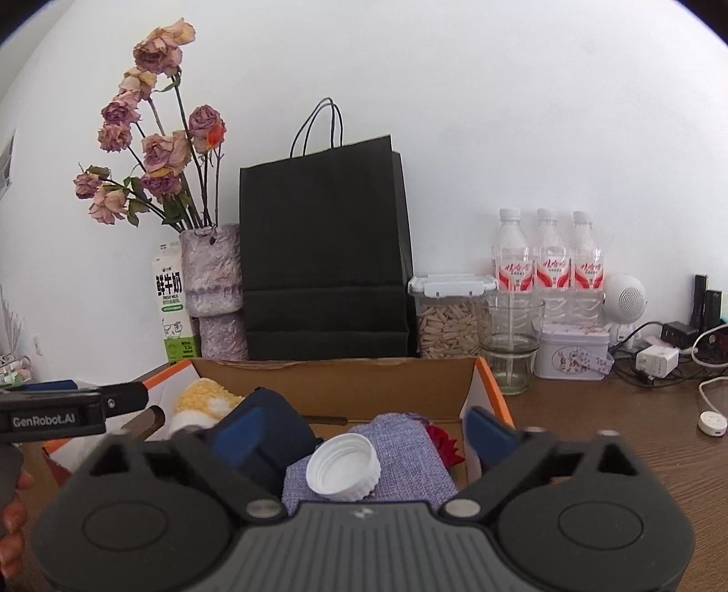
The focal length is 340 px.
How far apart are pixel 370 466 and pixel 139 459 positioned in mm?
122

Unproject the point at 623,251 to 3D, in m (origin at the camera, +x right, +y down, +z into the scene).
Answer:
(0.440, -0.133, 0.440)

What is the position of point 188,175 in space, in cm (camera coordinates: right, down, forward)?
(-32.3, -28.1, 51.2)

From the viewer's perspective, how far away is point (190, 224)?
19.48 inches

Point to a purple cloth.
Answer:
(401,446)

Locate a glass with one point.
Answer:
(512, 337)

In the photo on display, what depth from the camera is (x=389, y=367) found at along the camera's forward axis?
325mm

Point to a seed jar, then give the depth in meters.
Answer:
[451, 314], 0.437 meters

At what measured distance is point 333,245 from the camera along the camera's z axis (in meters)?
0.452

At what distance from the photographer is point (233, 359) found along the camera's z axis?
0.554 meters

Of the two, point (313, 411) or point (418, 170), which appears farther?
point (418, 170)

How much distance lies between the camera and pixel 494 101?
435 mm

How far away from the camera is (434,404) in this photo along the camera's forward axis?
0.327 metres

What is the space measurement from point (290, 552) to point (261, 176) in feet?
1.702

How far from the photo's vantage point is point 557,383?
38.2 centimetres

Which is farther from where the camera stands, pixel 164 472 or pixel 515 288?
pixel 515 288

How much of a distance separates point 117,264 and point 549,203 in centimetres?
98.5

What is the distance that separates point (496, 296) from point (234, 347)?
426 millimetres

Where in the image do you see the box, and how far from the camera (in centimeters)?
[494,392], 23.3 centimeters

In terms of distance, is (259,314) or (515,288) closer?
(515,288)

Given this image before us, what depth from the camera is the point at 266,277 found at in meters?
0.491
